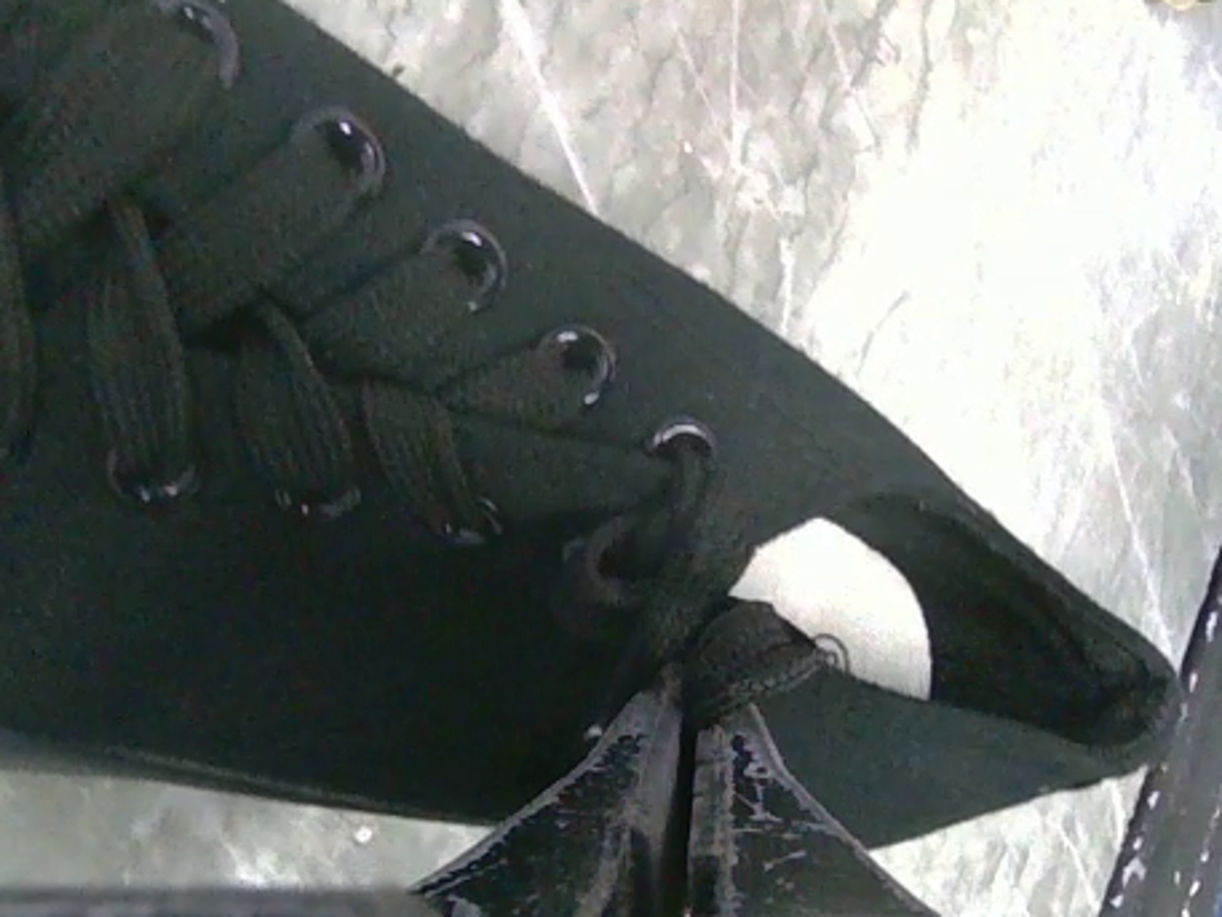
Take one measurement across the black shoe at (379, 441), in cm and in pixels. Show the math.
Actual span ~ 7.5 cm
Opposite edges: (335, 801), (422, 103)
Apparent span = sqrt((422 - 335)**2 + (801 - 103)**2) = 703 px
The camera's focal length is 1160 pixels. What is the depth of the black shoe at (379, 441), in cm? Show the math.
Depth = focal length * actual span / apparent span = 1160 * 7.5 / 703 = 12.4 cm
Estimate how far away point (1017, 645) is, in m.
0.191
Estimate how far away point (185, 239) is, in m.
0.107
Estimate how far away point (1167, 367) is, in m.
0.336
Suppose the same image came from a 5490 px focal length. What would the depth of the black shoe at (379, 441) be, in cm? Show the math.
Depth = focal length * actual span / apparent span = 5490 * 7.5 / 703 = 58.6 cm
